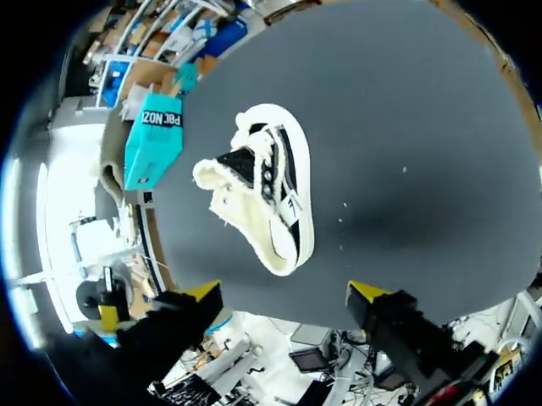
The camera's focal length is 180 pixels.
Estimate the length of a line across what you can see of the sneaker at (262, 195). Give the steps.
Actual size: about 15.0 cm
Edge pixels: (232, 225), (308, 152)
Size in the image = sqrt((308 - 232)^2 + (225 - 152)^2) = 105 px
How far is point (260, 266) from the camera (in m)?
0.335
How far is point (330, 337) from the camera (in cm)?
91.1
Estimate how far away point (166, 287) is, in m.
1.167
